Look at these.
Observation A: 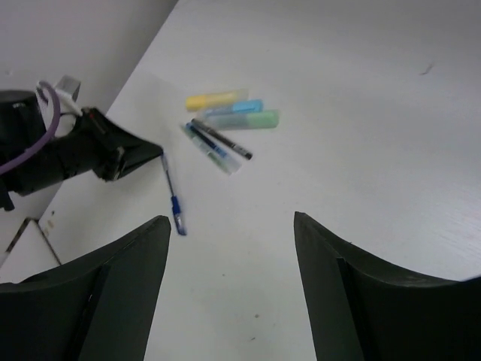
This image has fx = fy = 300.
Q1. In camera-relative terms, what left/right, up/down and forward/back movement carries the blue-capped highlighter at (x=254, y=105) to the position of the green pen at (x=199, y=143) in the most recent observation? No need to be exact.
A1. left: 89 millimeters, down: 49 millimeters and forward: 51 millimeters

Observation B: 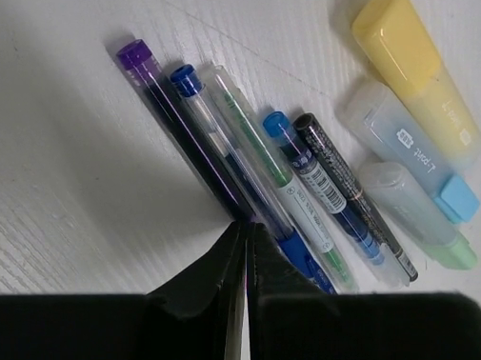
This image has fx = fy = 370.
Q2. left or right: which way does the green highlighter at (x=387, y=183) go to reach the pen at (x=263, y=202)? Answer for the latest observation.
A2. left

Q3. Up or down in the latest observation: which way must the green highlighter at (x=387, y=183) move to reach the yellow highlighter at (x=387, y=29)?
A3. up

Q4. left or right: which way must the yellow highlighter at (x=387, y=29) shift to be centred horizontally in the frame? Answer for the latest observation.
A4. left

